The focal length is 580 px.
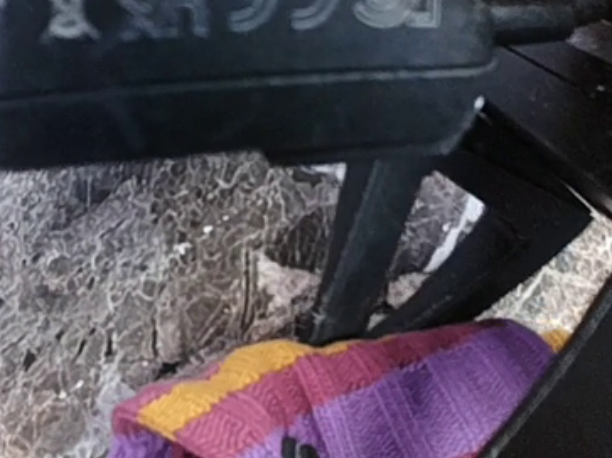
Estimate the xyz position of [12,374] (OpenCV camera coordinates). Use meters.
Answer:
(-0.070, 0.037, 0.125)

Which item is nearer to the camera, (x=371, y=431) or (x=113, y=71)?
(x=113, y=71)

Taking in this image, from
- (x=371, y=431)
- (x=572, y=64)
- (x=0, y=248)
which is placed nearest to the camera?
(x=572, y=64)

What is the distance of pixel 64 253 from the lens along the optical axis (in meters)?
0.142

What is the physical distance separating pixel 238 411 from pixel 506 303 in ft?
0.305

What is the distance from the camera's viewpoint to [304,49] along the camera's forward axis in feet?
0.129

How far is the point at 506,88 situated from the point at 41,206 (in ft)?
0.408

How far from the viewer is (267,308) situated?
0.146m

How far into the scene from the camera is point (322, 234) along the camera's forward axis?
159 millimetres

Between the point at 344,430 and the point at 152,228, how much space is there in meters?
0.078

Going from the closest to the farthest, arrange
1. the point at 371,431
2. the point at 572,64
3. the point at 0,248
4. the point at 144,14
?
the point at 144,14 → the point at 572,64 → the point at 371,431 → the point at 0,248

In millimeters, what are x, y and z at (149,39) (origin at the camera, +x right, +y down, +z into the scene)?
(-10, -13, 36)

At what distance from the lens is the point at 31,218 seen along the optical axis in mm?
144

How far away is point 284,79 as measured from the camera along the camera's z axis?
4.0 cm

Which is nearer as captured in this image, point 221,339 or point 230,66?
point 230,66

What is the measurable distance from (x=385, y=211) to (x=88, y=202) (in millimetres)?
87

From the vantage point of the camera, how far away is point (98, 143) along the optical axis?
1.52 inches

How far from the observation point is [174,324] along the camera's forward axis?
14.0 cm

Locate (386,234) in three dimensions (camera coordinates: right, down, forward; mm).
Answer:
(15, 1, 107)

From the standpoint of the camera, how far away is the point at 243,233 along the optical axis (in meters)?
0.155

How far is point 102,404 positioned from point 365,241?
73 mm
